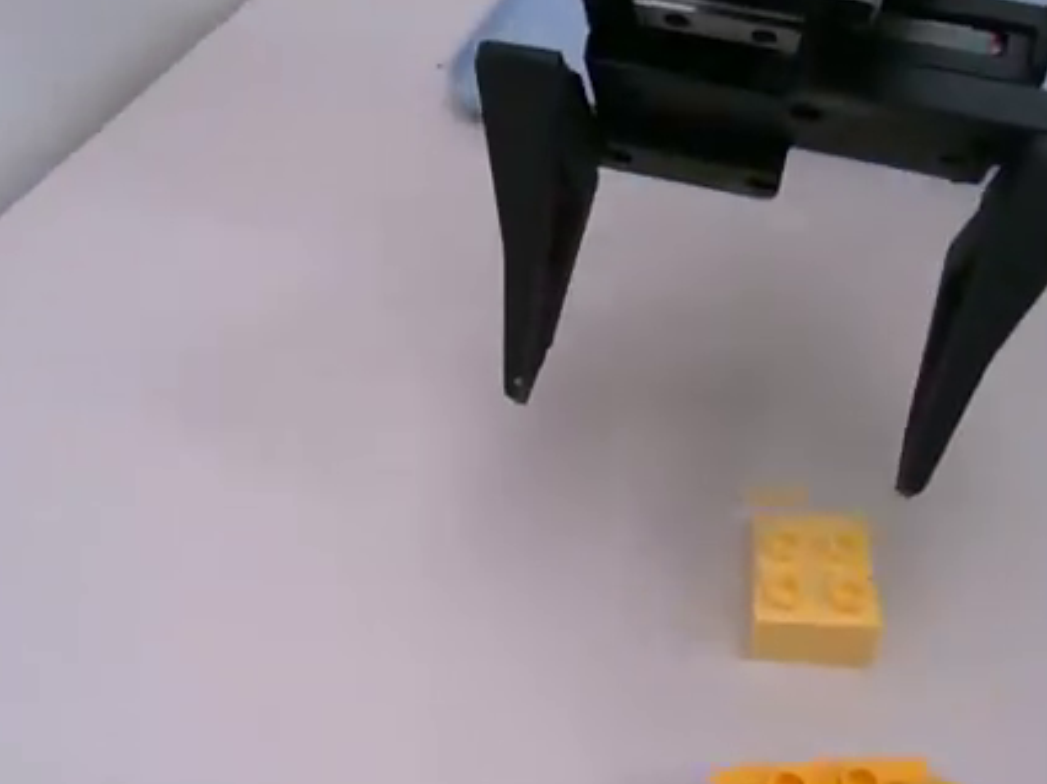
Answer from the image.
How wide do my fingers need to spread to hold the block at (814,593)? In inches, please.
About 1.2 inches
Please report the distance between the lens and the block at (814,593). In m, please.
About 0.251 meters
